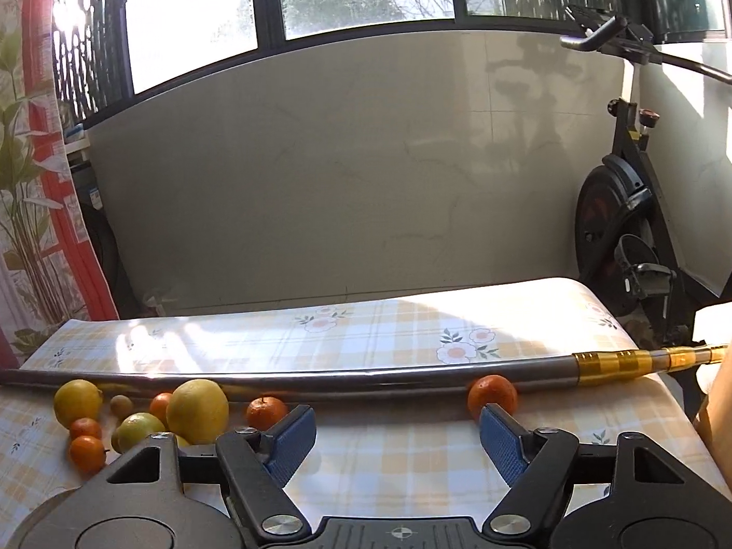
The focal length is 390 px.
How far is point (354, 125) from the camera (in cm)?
122.7
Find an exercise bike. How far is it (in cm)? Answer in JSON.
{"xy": [626, 259], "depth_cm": 62.0}
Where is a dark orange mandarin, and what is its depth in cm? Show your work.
Location: (494, 387)
Opposite edges: (467, 400), (516, 391)
Size in the image = √((516 − 467)² + (400 − 391)²) = 50 px
Physical size ≈ 3.9 cm
Depth = focal length × physical size / size in the image = 390 × 3.9 / 50 = 30.4 cm
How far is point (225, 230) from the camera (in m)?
1.44
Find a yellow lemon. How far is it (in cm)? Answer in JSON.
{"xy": [197, 411], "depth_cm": 28.0}
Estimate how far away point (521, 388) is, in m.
0.31
